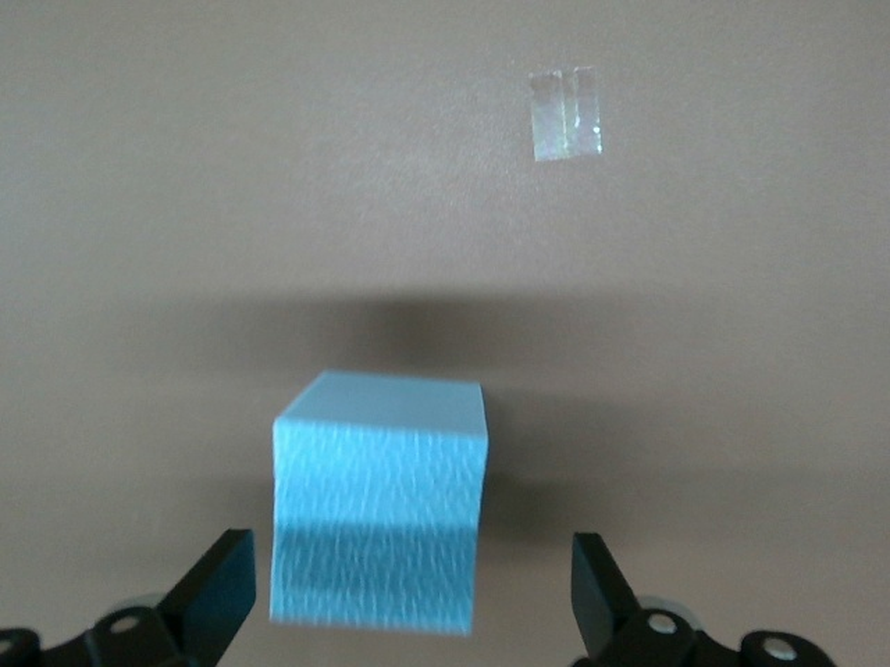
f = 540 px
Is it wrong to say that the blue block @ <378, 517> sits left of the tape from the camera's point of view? no
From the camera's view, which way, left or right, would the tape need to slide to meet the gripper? left
